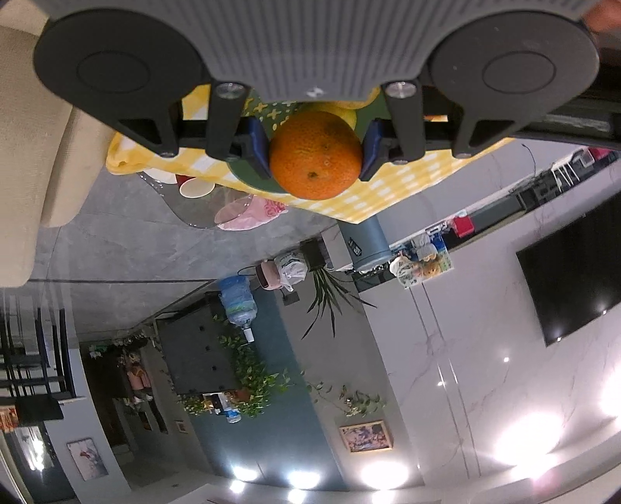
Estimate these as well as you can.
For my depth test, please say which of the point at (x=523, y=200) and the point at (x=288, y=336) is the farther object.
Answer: the point at (x=288, y=336)
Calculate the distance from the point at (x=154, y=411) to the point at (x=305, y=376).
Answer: about 3.39 m
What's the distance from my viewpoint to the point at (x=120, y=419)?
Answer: about 4.17 m
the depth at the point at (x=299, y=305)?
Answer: about 2.46 m
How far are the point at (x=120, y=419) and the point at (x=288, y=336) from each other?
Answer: about 5.01 m
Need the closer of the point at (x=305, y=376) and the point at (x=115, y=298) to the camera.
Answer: the point at (x=115, y=298)
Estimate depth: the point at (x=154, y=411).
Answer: about 3.73 m
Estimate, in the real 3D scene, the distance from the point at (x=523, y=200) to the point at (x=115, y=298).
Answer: about 3.09 m
